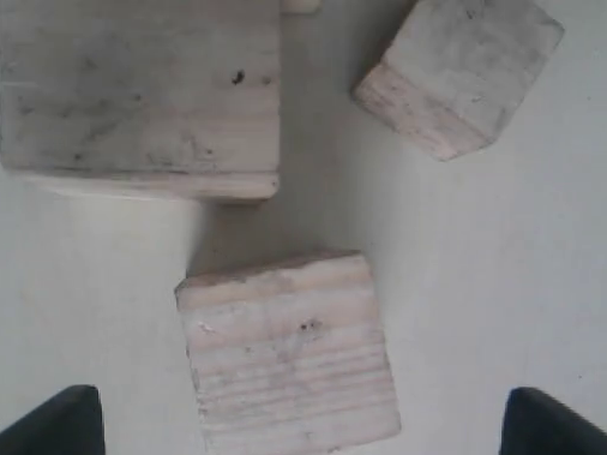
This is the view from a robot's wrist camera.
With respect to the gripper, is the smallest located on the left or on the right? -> right
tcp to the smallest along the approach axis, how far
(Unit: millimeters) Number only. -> 71
